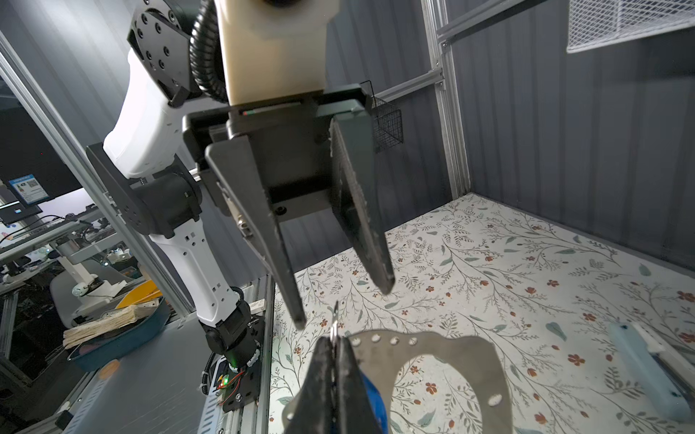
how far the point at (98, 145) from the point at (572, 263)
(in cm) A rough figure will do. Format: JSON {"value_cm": 80}
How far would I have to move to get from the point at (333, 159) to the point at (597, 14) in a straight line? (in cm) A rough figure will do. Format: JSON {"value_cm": 41}
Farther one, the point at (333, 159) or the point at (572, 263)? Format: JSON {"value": "point at (572, 263)"}
